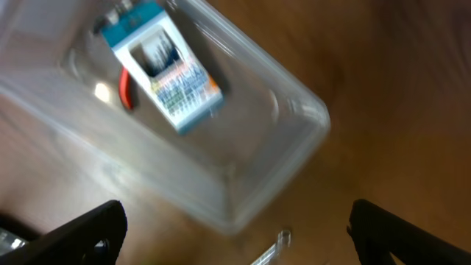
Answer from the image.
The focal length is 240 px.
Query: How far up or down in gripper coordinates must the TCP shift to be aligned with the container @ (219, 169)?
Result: 135 mm down
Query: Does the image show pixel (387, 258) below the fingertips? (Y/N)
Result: Y
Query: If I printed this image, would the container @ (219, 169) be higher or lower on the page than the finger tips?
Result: higher
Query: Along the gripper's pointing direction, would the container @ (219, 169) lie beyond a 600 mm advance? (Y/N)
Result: N
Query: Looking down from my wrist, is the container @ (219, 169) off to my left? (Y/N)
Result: Y
